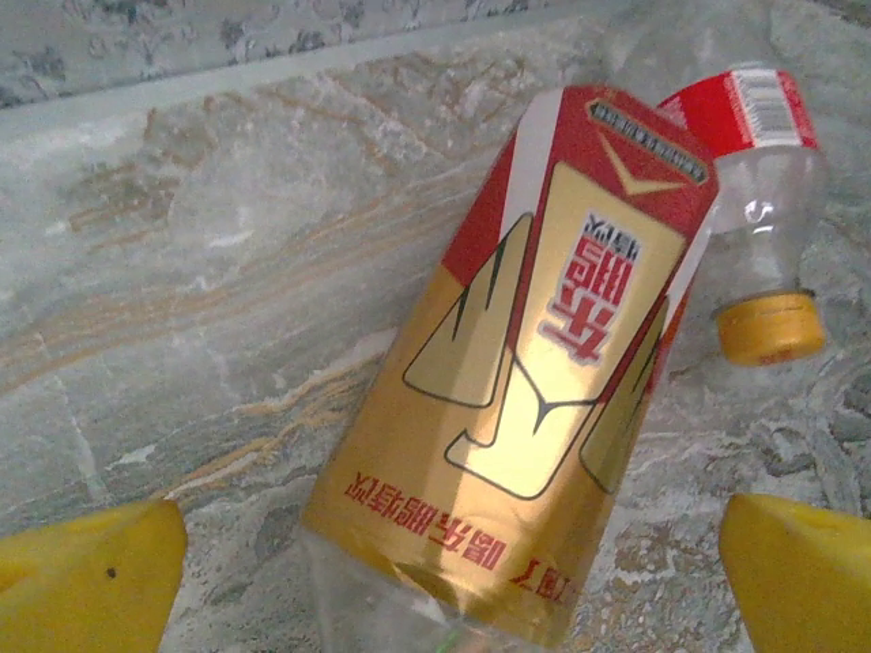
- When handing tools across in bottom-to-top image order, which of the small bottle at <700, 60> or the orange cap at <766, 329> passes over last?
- The small bottle
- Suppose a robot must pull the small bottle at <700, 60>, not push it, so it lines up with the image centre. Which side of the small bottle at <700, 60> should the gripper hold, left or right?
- Left
